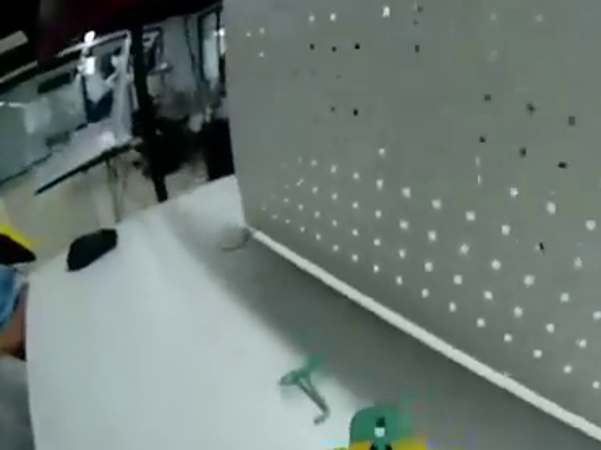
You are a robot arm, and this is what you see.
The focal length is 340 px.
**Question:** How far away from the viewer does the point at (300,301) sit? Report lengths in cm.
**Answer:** About 34.2 cm.

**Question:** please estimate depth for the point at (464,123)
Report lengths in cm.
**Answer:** The camera is 18.5 cm from the point at (464,123).

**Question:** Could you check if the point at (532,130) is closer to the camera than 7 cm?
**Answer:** no

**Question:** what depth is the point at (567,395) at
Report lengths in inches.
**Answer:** Looks like 6.6 in.

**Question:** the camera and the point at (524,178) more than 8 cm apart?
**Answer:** yes

